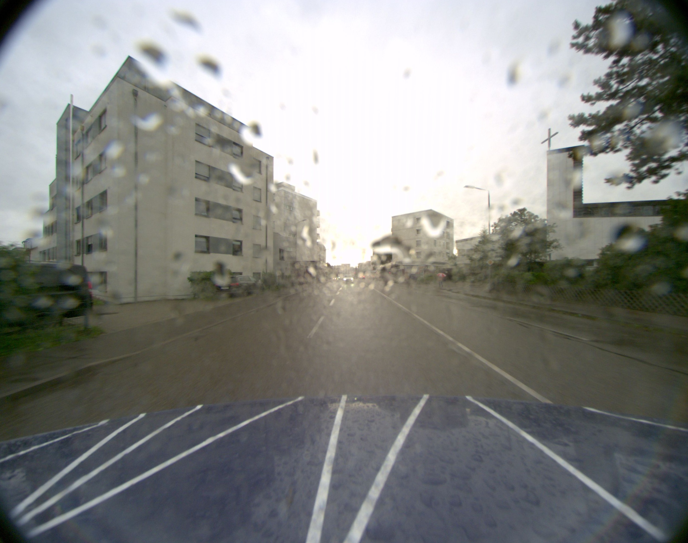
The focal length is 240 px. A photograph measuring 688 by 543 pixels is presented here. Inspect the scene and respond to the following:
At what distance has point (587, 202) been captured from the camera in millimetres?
29694

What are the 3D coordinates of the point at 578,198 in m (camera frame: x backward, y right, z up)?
(-30.33, 29.29, 9.50)

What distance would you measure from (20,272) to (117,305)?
1323 cm

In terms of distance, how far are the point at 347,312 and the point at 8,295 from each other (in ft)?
28.7

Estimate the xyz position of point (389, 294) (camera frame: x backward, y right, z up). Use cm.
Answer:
(-1750, 321, -150)

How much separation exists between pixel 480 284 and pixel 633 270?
22.2 metres

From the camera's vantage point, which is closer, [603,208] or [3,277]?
[3,277]

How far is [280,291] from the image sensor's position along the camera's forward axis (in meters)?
20.7

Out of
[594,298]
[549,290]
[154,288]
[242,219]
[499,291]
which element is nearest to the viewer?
[594,298]

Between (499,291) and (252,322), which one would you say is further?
(499,291)

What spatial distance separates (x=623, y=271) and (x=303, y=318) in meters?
13.1

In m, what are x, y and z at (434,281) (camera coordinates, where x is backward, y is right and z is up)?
(-36.59, 13.53, -1.05)

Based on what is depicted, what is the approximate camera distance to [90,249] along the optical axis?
19733 mm

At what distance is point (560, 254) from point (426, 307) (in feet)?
104

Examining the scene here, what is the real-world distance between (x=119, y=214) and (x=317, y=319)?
15.8m

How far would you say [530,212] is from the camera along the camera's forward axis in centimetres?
1837

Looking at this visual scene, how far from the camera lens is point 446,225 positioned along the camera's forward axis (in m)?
62.5

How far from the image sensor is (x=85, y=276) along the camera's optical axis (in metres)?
7.13

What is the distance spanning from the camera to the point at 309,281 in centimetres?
4142

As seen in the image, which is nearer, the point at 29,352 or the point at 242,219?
the point at 29,352

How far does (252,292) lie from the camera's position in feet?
56.8

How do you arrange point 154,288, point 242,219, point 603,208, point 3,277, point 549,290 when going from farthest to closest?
point 603,208, point 242,219, point 154,288, point 549,290, point 3,277

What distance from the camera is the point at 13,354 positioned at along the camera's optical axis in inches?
186
